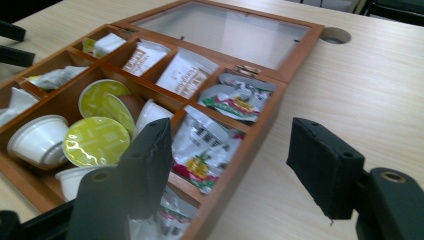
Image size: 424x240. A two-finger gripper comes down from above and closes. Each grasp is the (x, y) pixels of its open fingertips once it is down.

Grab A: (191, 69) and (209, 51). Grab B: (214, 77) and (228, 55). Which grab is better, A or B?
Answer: A

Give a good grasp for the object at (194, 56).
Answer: [[188, 65], [200, 52]]

